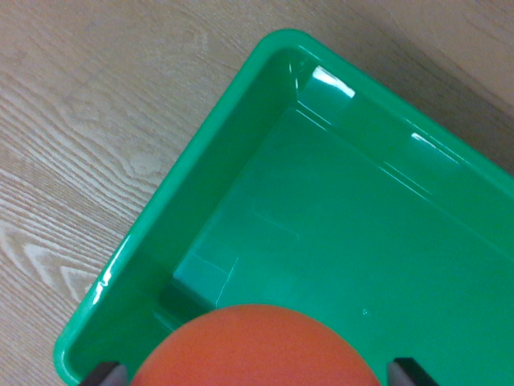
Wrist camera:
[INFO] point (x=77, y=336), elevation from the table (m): 0.13
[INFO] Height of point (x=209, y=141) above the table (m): 0.14
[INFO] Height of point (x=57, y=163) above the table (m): 0.00
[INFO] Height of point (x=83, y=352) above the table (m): 0.11
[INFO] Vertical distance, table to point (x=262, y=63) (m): 0.14
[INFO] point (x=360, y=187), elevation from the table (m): 0.00
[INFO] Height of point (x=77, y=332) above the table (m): 0.14
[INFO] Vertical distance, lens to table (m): 0.46
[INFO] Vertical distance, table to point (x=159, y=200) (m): 0.14
